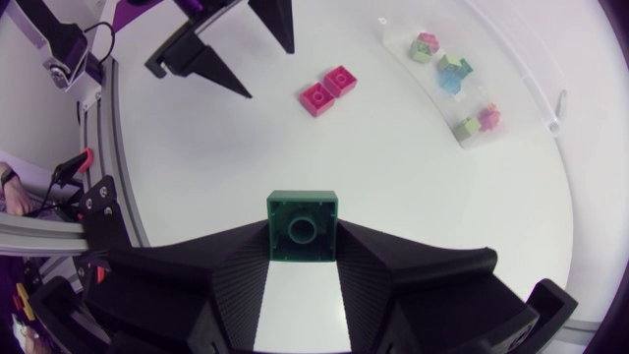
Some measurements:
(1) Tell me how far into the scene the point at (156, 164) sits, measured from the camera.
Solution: 0.262 metres.
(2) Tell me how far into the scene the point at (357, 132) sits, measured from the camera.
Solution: 0.281 metres.
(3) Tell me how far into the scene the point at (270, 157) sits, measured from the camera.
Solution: 0.269 metres.
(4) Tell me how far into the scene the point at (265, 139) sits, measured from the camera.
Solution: 0.274 metres.
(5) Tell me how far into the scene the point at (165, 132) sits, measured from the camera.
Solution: 0.273 metres.
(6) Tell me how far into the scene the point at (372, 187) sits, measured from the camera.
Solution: 0.264 metres.
